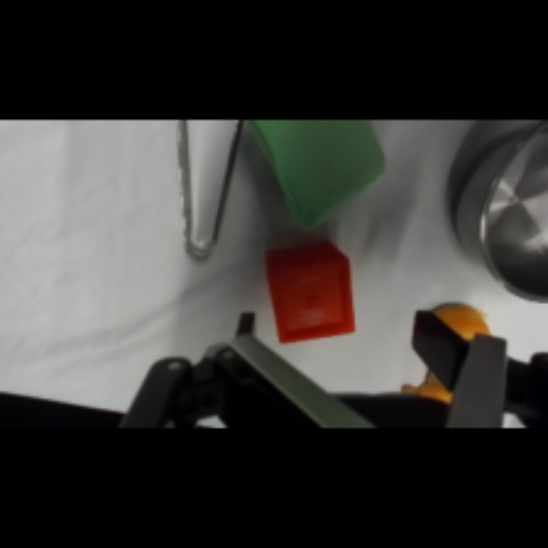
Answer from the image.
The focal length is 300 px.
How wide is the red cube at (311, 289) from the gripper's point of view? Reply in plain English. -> The red cube at (311, 289) has a width of 0.052 m.
